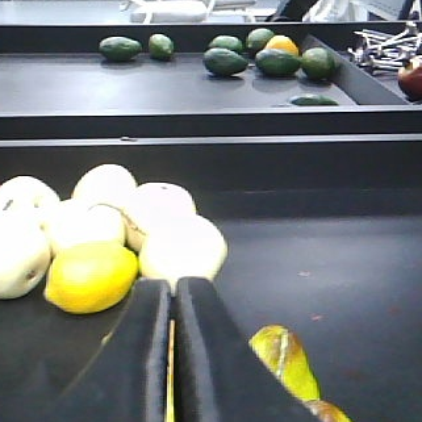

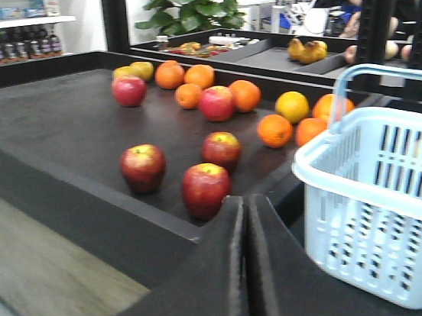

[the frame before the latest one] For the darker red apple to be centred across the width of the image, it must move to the left.
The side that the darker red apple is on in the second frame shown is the left.
